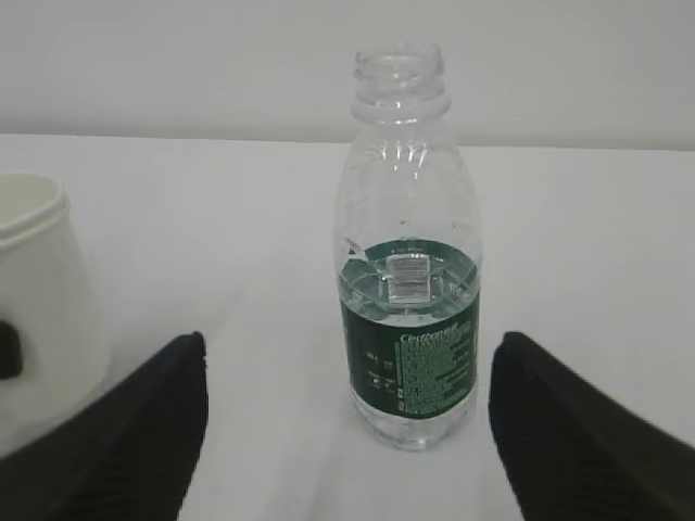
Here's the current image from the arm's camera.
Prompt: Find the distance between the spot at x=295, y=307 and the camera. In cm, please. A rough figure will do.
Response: 33 cm

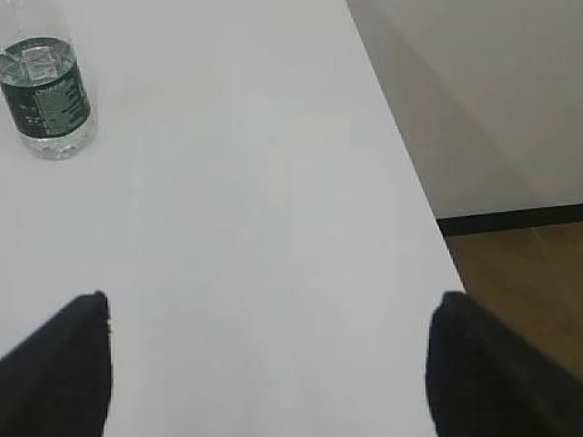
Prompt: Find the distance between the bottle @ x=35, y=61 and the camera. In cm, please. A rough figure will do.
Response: 43 cm

